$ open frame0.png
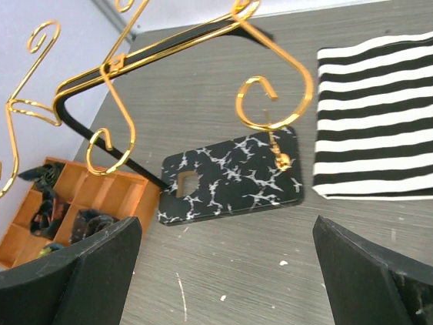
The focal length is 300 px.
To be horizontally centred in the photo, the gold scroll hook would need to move right.
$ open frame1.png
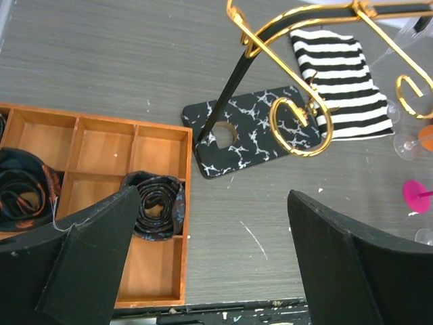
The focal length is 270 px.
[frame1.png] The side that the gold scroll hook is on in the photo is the right.
